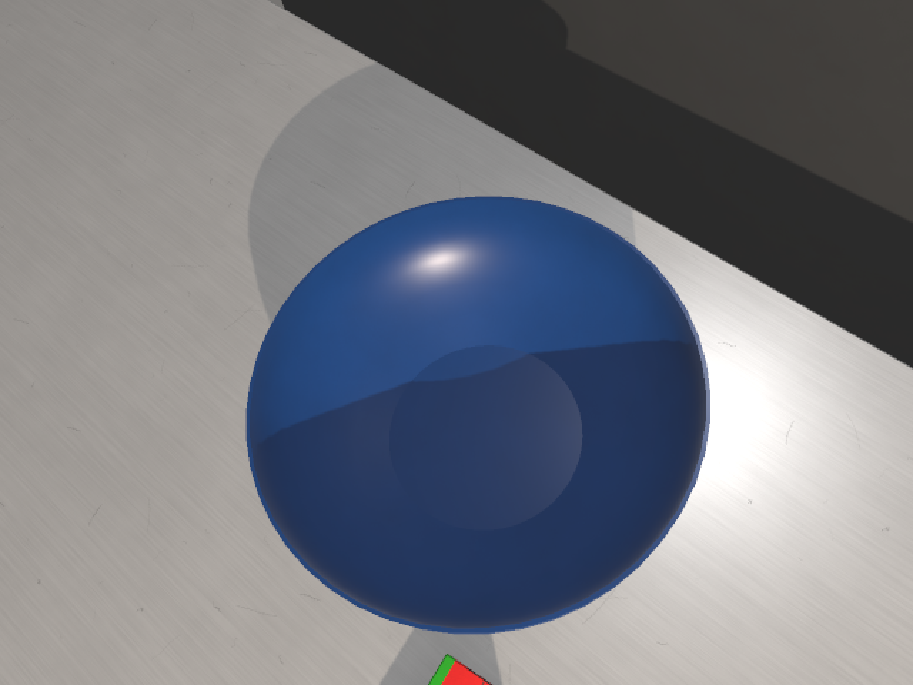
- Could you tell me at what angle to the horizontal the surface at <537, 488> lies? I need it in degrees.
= 0
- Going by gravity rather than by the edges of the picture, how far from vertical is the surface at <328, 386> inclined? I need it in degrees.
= 48
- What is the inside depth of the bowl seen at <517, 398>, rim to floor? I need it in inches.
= 2.7
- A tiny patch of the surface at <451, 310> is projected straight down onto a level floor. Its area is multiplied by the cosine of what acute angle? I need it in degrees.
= 34
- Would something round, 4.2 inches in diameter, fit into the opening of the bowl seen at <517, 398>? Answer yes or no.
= Yes.
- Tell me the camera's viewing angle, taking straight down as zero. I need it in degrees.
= 27
